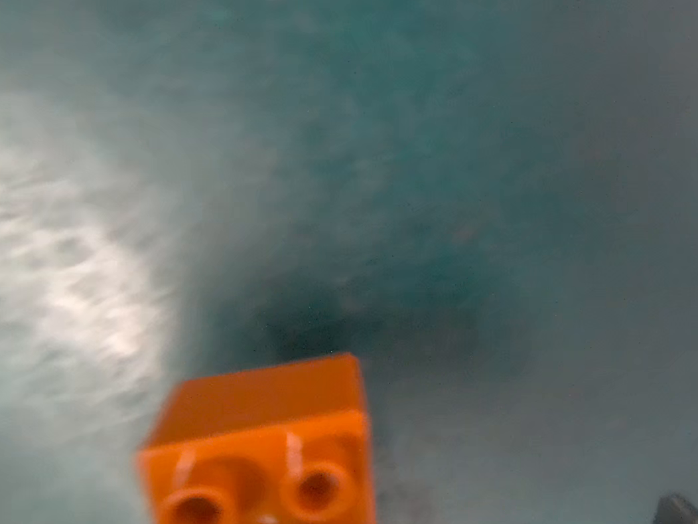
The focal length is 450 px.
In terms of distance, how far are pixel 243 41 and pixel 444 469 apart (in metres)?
0.110

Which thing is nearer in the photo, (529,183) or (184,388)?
(184,388)

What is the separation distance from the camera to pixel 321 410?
7.1 centimetres

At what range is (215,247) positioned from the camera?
102 millimetres

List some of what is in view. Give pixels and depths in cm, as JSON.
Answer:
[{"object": "orange brick", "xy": [260, 489], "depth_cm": 7.2}]

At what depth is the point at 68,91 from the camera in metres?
0.094

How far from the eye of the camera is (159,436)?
7.2 centimetres

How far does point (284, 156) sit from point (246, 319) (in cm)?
3.5

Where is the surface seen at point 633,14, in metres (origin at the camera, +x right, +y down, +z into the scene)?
(0.068, -0.055, 0.098)

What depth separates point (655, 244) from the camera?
11.2cm

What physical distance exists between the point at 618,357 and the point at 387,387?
0.224 ft

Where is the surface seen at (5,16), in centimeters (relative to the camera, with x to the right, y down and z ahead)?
(-5.9, -4.0, 9.0)

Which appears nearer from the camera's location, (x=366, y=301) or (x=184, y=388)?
(x=184, y=388)

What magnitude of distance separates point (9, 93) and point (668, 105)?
142 mm

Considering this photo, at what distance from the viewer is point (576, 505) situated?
0.130 m

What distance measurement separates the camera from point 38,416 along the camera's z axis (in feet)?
0.353

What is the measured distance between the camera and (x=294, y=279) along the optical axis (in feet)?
0.346
